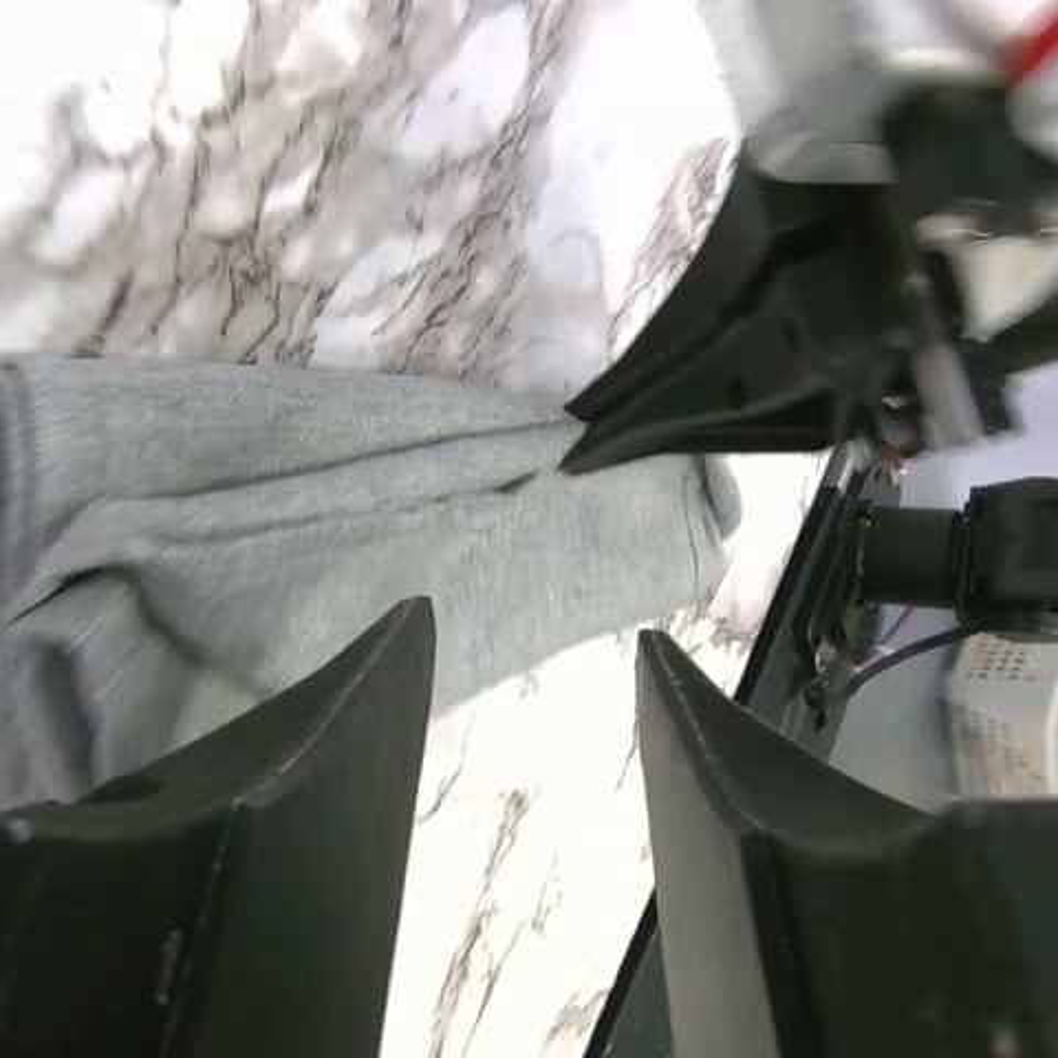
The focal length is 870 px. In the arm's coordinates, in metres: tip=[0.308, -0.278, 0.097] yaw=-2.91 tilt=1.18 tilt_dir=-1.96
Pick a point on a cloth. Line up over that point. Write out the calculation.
Cloth: pixel (195, 530)
Going straight down, the gripper lands at: (312, 624)
Gap right in the picture ≈ -0.027 m
Gap up in the picture ≈ 0.021 m
Picture right, in the arm's axes = (cos(yaw), sin(yaw)) = (cos(-2.91), sin(-2.91)) = (-0.973, -0.230)
Picture up, in the arm's axes = (-sin(yaw), cos(yaw)) = (0.230, -0.973)
Move = gap right × picture right + gap up × picture up = -0.027 × (-0.973, -0.230) + 0.021 × (0.230, -0.973) = (0.031, -0.014) m
Goal = tip + move = (0.308, -0.278) + (0.031, -0.014) = (0.339, -0.292) m
Distance to move = √(0.031² + (-0.014)²) = 0.034 m
Already lined up (within 0.02 m)? 0.034 ≥ 0.02, so no
